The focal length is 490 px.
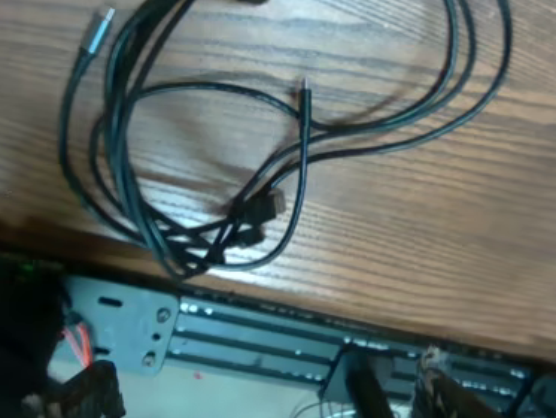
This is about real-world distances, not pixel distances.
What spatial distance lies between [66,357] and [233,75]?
0.740ft

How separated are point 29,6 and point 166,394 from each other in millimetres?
1355

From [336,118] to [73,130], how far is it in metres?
0.167

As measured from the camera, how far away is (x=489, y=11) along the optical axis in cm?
30.7

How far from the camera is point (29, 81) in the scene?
11.30 inches

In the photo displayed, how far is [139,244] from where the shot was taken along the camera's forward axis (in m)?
0.332

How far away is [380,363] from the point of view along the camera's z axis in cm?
37.3

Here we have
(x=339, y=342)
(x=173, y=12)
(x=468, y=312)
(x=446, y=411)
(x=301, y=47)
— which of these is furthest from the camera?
(x=468, y=312)

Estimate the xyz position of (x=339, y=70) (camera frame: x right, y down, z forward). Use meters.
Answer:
(0.039, -0.087, 0.309)

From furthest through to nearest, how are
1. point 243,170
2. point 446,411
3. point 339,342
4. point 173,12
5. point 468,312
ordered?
1. point 468,312
2. point 339,342
3. point 243,170
4. point 173,12
5. point 446,411

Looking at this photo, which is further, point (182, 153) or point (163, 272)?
point (163, 272)

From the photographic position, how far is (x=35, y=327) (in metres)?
0.271

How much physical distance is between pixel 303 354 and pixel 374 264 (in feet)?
0.288

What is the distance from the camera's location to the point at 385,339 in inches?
14.81

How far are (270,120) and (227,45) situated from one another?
0.053 meters

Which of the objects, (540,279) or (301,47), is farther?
(540,279)

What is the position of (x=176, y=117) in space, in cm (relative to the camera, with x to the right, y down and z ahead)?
(-6.4, -5.8, 30.6)

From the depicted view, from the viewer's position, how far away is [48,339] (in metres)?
0.279

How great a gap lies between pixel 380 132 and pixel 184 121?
131 mm

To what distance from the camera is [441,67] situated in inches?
12.48

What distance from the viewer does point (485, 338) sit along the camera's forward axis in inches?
16.17

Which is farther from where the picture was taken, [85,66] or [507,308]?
[507,308]

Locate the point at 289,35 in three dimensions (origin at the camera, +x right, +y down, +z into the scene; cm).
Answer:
(0.7, -10.6, 29.6)
